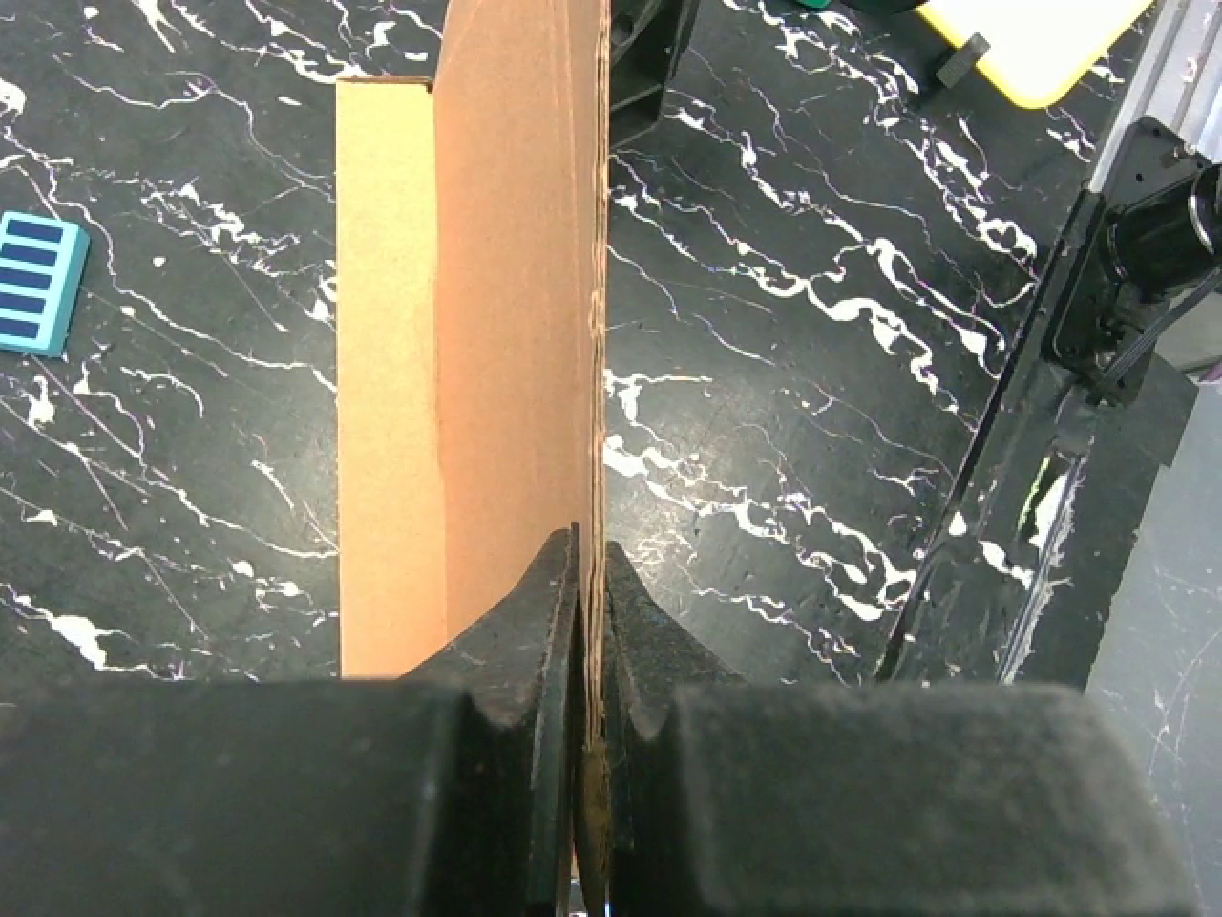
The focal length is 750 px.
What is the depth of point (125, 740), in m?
0.033
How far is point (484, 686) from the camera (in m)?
0.078
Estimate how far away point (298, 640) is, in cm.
33.4
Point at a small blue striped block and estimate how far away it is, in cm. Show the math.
Pixel: (44, 249)
Edges: (44, 218), (44, 354)
Span in the image = 354 - 218 = 136 px
Physical span ≈ 6.0 cm
Depth = focal length × physical span / span in the image = 750 × 6.0 / 136 = 33.1 cm
